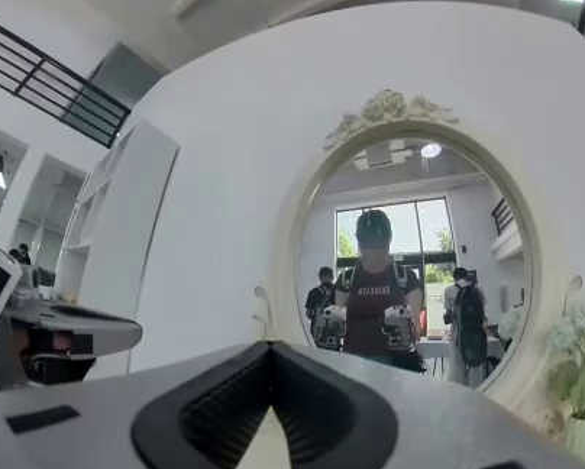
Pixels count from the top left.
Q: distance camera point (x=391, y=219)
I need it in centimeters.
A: 44.1 centimeters
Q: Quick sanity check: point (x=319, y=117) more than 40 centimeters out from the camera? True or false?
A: true
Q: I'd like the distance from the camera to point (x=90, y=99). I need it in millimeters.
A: 2231 millimeters
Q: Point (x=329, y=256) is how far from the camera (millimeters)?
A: 470 millimeters
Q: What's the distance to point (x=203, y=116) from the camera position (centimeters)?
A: 103.8 centimeters
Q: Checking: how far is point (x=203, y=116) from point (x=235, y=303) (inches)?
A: 40.1 inches
